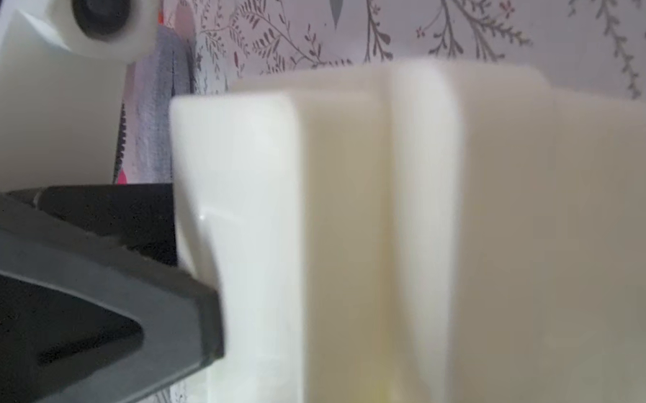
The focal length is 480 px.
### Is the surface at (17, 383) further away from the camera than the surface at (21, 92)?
no

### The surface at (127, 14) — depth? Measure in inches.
6.4 inches

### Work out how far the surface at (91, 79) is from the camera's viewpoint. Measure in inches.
6.7 inches

